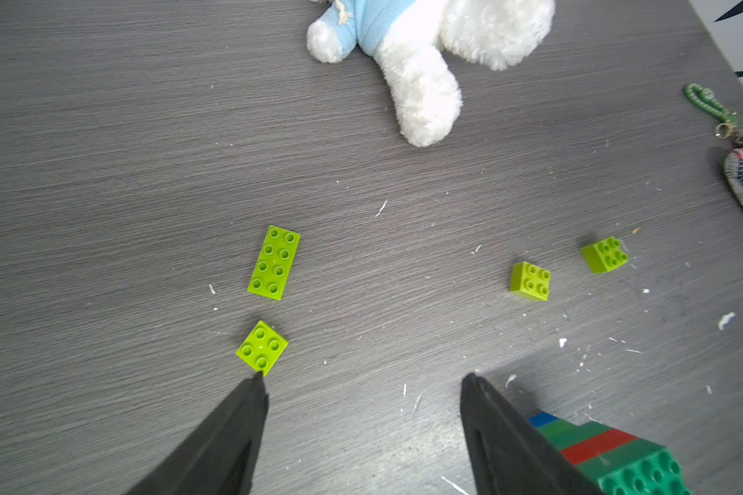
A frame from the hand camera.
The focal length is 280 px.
(1) Along the gripper's forward direction, how far do the fingertips have left to the lime square brick located at column 261, row 347?
[A] 3.0 inches
[B] 4.3 inches
Solution: B
(2) Must the end effector translate rightward to align with the lime square brick located at column 261, row 347?
[A] Yes
[B] No
Solution: B
